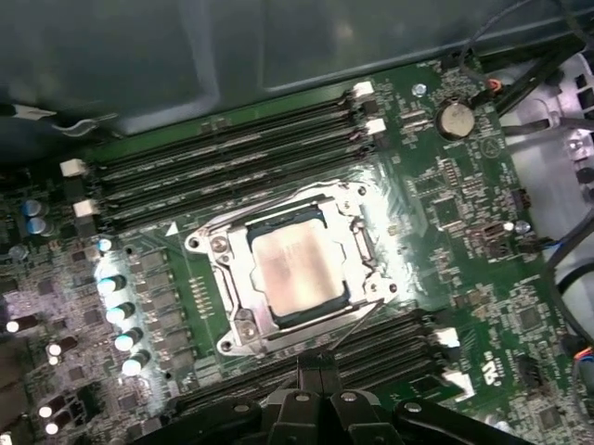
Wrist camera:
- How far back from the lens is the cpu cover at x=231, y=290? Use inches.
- 7.4 in.
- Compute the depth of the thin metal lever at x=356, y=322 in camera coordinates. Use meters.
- 0.197 m.
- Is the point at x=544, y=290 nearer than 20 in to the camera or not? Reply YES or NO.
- YES.
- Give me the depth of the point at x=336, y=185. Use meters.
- 0.200 m.
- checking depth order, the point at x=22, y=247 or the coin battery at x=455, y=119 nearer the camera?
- The point at x=22, y=247.
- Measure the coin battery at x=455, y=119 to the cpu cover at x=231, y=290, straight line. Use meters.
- 0.156 m.
